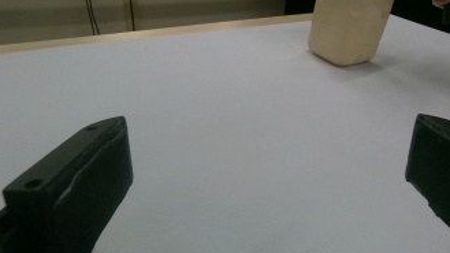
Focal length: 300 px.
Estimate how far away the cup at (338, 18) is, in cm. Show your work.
Real size: about 9.5 cm
Edges: (314, 12), (383, 29)
Size in the image = sqrt((383 - 314)^2 + (29 - 12)^2) = 71 px
Distance from the camera = focal length * real size / size in the image = 300 * 9.5 / 71 = 40.1 cm
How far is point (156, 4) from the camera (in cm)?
151.1
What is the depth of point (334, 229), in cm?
19.5
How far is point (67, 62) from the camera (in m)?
0.360
